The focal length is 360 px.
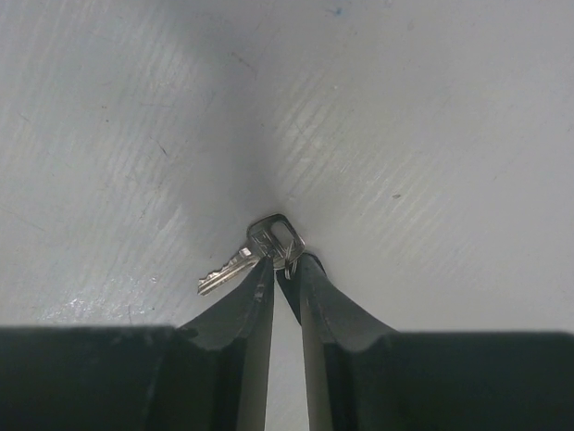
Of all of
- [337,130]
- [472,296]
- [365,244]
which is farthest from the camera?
[472,296]

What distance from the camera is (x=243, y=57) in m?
0.127

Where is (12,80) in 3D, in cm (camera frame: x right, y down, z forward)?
(-9.0, -4.4, 11.8)

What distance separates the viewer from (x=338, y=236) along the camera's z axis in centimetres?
16.4

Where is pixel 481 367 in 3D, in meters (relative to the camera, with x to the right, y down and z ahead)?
(0.017, 0.013, 0.031)

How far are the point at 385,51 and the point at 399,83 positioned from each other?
14 millimetres

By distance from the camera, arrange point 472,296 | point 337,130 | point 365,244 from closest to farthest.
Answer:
point 337,130, point 365,244, point 472,296

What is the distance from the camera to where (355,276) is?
17.5 centimetres

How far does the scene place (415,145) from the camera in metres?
0.152

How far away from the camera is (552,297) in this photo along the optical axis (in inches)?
8.07

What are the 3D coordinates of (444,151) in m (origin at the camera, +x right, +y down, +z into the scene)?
(0.068, -0.028, 0.155)

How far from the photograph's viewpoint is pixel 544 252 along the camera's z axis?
190mm

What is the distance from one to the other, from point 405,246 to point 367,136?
0.193ft

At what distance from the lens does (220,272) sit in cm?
16.1

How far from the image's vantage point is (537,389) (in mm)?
30

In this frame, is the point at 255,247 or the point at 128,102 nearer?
the point at 128,102

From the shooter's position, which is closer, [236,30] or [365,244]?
[236,30]

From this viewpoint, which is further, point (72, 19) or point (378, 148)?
point (378, 148)

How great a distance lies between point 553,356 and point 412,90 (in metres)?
0.129

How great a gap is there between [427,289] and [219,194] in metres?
0.118

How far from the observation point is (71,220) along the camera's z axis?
141 millimetres

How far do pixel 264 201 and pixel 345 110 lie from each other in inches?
1.92

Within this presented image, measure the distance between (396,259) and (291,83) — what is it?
0.096 m
